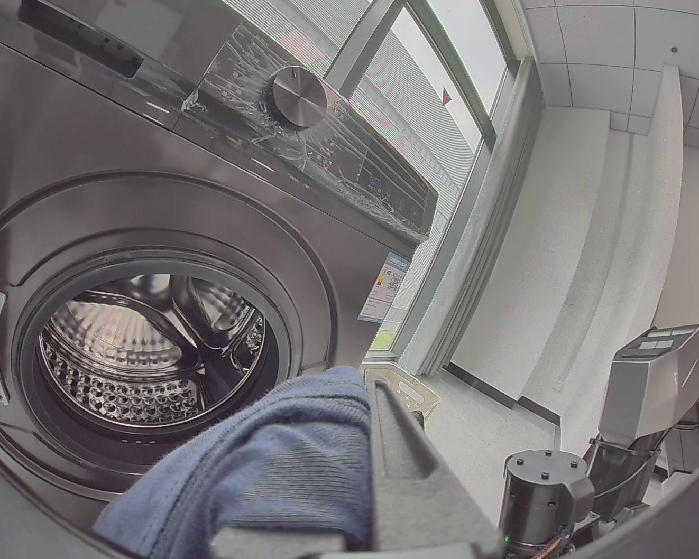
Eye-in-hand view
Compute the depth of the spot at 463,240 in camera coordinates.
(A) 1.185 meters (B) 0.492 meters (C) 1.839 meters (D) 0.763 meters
C
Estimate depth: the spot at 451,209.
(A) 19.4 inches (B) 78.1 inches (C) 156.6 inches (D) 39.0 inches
B
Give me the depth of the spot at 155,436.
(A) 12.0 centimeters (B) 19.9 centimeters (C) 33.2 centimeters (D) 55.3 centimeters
C
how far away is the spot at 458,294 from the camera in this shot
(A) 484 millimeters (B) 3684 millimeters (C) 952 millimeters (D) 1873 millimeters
D
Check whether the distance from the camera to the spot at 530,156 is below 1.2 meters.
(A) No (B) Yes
A
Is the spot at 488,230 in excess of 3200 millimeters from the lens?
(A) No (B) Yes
A
